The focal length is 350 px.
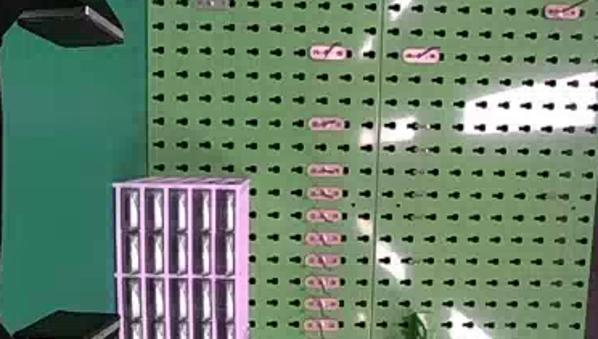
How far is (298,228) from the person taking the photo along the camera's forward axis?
762 mm

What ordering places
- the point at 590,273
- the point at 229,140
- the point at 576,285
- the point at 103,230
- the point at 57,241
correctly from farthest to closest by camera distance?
1. the point at 590,273
2. the point at 576,285
3. the point at 229,140
4. the point at 103,230
5. the point at 57,241

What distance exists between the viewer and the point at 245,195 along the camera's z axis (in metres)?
0.69

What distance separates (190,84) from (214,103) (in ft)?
0.21

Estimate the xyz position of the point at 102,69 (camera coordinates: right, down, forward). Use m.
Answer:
(-0.321, -0.163, 0.560)

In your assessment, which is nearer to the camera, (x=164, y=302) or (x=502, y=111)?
(x=164, y=302)

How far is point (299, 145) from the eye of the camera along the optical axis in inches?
30.66

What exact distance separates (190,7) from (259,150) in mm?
334

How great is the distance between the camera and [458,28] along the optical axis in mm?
753

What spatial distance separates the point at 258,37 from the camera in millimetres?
739

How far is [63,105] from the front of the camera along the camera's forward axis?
47.2cm

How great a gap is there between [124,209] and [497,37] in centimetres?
82.9

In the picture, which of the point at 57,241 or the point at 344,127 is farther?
the point at 344,127

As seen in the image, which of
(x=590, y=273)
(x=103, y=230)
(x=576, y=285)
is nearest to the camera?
(x=103, y=230)

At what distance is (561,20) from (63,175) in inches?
39.20

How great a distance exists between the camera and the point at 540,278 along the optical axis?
78.8 cm

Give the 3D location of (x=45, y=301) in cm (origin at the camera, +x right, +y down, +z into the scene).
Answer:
(-33.9, 17.7, 45.0)

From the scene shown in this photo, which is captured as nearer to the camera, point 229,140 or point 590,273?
point 229,140

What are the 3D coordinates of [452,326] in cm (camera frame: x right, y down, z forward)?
(35.1, 36.1, 78.8)

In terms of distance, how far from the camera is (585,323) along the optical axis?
87.6 cm

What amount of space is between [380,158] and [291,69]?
269 mm

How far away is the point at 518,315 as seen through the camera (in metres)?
0.79

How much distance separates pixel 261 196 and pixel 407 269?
0.36m
